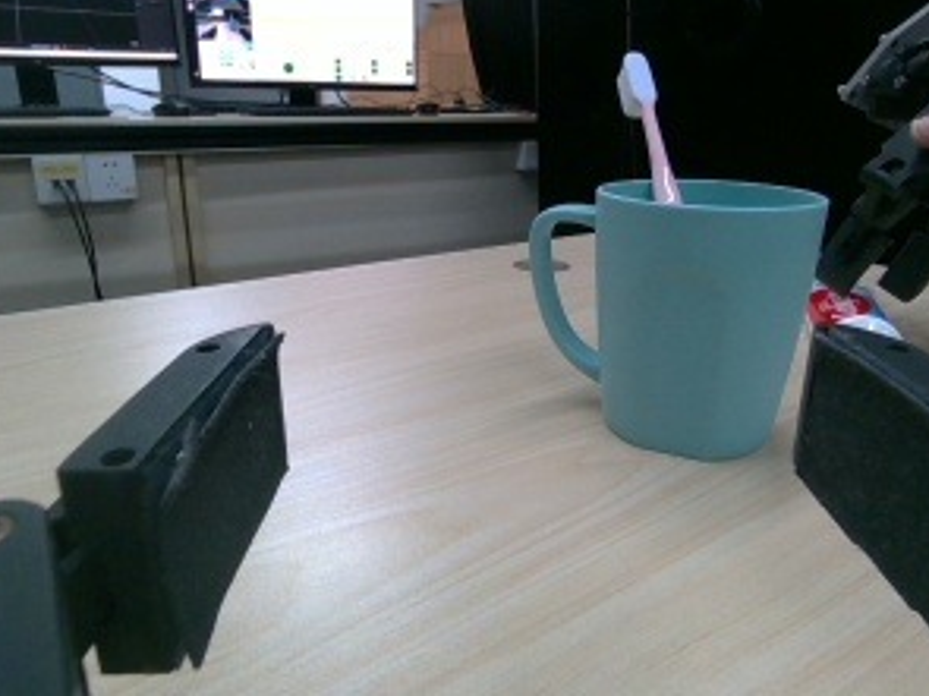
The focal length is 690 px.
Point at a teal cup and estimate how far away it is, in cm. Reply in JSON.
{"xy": [700, 319], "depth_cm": 24.6}
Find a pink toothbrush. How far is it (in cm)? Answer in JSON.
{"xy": [647, 118], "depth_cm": 31.7}
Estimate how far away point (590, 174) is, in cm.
148.4
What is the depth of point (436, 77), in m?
2.122
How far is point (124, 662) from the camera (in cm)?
6.9
